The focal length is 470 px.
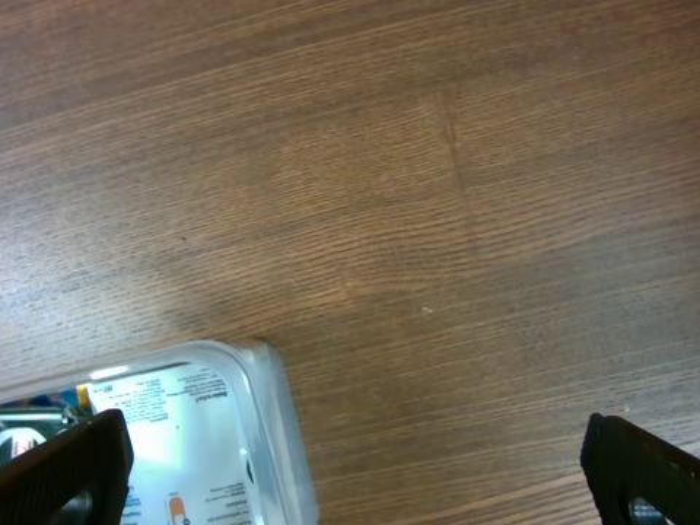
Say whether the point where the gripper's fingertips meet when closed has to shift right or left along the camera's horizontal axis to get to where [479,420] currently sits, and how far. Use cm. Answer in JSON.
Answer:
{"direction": "right", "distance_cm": 6.7}

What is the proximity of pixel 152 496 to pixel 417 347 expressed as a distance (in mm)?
145

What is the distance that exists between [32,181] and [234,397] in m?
0.177

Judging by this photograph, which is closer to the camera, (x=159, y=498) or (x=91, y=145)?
(x=159, y=498)

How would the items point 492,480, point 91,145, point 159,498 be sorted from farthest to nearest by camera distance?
point 91,145, point 492,480, point 159,498

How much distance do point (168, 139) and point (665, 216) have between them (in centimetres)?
28.1

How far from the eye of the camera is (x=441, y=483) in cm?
25.4

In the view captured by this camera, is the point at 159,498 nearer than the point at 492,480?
Yes

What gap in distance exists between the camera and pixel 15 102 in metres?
0.278

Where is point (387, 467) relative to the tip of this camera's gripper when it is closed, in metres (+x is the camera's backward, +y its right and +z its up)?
(-0.162, 0.017, -0.077)

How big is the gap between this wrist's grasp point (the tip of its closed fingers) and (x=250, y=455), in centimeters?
14.0

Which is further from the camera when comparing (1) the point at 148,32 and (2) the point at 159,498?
(1) the point at 148,32

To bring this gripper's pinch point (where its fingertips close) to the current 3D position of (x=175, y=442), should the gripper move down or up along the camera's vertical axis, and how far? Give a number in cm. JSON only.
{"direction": "down", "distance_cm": 4.7}

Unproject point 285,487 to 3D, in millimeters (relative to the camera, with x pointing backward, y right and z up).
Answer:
(-246, -33, -117)

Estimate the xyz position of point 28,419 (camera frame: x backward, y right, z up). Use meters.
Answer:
(-0.213, -0.142, -0.069)

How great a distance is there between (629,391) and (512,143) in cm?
15.0

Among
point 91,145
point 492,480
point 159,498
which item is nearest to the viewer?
point 159,498

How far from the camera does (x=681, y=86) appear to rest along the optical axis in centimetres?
25.5

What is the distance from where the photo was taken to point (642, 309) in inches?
9.89

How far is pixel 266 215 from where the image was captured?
26.6cm

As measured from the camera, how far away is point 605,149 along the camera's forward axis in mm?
256

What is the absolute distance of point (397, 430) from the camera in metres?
0.257

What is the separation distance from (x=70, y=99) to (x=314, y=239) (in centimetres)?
16.3

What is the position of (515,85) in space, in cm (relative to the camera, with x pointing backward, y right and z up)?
(-26.0, 9.3, 9.9)

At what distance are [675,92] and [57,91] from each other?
1.152ft

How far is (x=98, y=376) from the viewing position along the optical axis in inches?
10.56

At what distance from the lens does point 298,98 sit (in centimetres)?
26.8
